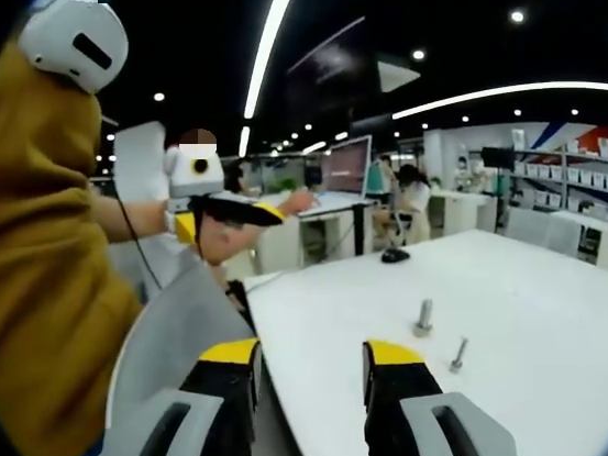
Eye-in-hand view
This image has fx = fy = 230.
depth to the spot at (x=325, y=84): 83 centimeters.
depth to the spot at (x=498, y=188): 233 centimeters.
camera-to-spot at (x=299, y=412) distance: 22 centimeters.
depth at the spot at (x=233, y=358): 8 centimeters.
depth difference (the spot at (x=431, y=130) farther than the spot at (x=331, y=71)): 301 centimeters.
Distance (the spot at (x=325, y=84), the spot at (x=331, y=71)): 7 centimeters.
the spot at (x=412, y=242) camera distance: 203 centimeters.
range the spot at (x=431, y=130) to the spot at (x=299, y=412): 483 centimeters.
